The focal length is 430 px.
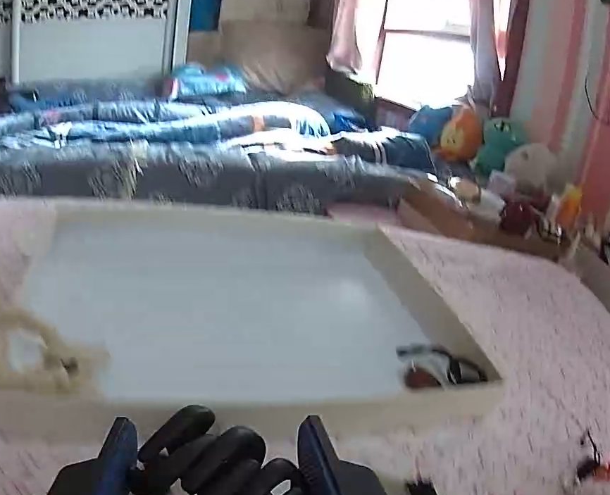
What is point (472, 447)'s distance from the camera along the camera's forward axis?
260 mm

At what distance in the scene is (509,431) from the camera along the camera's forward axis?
0.283 meters

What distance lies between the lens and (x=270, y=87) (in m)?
2.420

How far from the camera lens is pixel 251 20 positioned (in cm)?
253.1

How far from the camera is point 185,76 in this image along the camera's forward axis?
7.292 feet

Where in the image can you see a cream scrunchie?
(26, 352)

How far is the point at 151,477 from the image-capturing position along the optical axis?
85 mm

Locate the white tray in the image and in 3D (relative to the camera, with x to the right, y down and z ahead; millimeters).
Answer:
(237, 412), at (-33, 84, 210)

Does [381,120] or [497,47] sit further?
[381,120]

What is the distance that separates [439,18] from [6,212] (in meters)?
2.110

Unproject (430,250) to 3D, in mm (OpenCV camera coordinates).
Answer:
(162, -1, 547)

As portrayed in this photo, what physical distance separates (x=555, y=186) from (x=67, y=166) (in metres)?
1.227

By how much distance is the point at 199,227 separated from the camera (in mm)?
421

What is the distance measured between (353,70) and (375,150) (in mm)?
1304

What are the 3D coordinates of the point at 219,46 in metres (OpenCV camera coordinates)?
(-0.484, -1.323, 2.579)

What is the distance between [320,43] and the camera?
8.232ft

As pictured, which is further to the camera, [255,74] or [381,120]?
[255,74]

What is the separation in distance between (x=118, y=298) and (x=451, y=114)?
1.542 m

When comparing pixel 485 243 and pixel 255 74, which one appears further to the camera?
pixel 255 74
